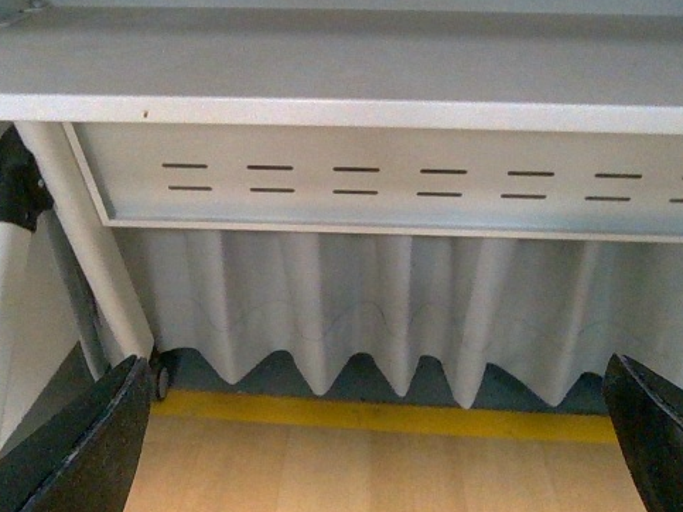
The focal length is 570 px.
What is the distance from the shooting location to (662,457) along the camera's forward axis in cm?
8.6

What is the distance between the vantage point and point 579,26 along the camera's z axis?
0.536 meters

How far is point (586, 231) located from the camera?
2.146 ft

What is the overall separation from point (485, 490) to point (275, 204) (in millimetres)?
437

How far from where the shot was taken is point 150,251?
2.380 feet

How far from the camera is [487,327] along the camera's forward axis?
740 millimetres

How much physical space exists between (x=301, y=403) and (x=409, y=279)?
23.7cm

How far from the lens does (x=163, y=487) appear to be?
0.699m

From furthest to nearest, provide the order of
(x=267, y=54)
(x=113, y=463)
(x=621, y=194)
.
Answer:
(x=621, y=194)
(x=267, y=54)
(x=113, y=463)

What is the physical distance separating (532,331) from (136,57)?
0.611m

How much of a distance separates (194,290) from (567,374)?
1.686 ft

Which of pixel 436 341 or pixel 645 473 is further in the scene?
pixel 436 341

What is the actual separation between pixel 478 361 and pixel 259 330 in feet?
1.015

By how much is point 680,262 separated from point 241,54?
567 millimetres

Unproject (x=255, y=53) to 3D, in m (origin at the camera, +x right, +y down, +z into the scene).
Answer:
(-0.072, -0.170, 0.465)

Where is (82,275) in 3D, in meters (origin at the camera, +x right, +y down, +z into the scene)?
(-0.333, 0.025, 0.711)

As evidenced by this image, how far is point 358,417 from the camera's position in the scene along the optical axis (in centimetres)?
78.3

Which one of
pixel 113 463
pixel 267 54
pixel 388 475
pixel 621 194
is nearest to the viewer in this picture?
pixel 113 463

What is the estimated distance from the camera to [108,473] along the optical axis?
8.3 cm

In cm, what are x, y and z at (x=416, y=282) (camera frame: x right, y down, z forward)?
(9.9, 3.4, 75.8)

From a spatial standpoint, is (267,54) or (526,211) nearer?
(267,54)

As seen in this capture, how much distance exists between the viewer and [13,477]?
69 mm

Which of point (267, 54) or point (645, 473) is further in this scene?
point (267, 54)
